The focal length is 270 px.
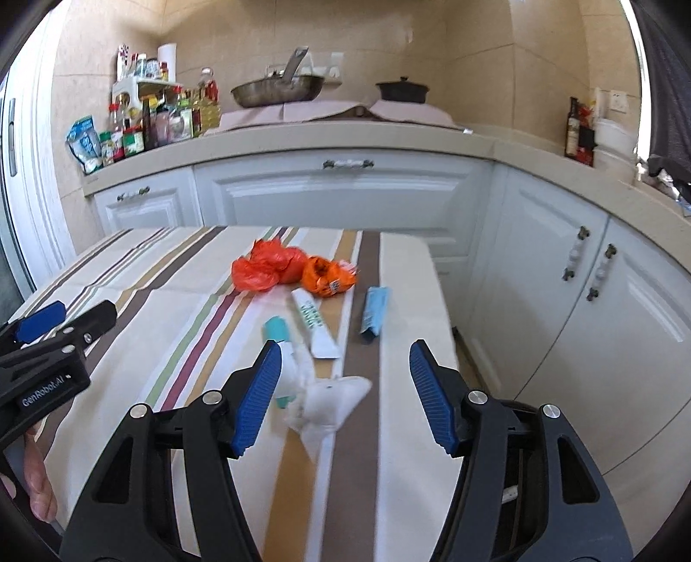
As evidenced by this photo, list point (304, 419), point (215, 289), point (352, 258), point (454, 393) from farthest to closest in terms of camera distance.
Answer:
point (352, 258) > point (215, 289) > point (304, 419) > point (454, 393)

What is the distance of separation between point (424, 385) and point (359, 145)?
0.580 meters

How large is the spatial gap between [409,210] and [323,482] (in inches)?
25.91

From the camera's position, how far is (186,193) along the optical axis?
0.567 metres

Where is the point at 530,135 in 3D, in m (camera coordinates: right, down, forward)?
(0.599, -0.467, 0.618)

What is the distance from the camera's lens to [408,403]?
0.576 ft

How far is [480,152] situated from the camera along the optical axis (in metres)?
0.585

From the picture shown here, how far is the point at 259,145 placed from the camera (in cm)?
53.1

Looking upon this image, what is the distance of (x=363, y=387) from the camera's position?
17.2 centimetres

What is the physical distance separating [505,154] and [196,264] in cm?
72.3

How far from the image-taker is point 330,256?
36.1 centimetres

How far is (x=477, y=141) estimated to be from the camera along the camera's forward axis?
567 mm

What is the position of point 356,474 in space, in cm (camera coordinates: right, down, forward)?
(0.6, 11.9, 13.1)

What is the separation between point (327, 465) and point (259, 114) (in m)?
0.804

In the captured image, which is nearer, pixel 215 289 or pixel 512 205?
pixel 215 289

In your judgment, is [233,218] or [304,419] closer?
[304,419]

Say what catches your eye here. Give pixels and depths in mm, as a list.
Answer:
- blue wrapper [374,309]: 246 mm
- white tube [313,322]: 233 mm
- teal-capped tube [276,328]: 228 mm
- red bag [264,266]: 270 mm
- tabletop [182,311]: 256 mm
- crumpled white tissue [331,400]: 150 mm

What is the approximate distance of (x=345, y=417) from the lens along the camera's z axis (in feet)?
0.509
